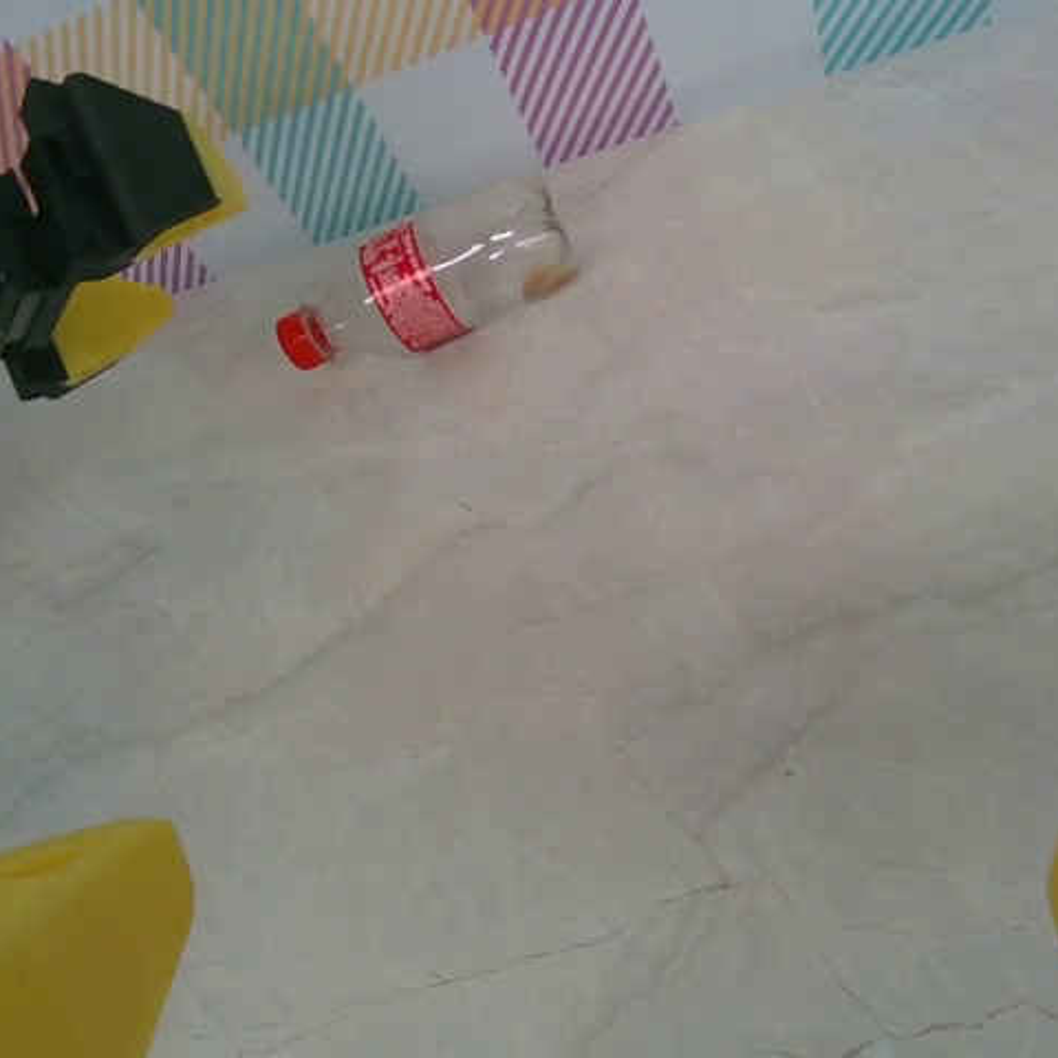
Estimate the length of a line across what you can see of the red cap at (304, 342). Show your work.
Actual span ≈ 3.0 cm
Endpoints: (291, 314), (317, 367)
Span in pixels = sqrt((317 - 291)^2 + (367 - 314)^2) = 59 px
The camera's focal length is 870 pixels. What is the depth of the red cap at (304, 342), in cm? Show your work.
Distance = focal length * actual span / span in pixels = 870 * 3.0 / 59 = 44.2 cm
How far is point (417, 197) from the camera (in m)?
0.565
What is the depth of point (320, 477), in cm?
44.0
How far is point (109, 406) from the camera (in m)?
0.562
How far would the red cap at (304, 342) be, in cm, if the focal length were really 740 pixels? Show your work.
Distance = focal length * actual span / span in pixels = 740 * 3.0 / 59 = 37.6 cm
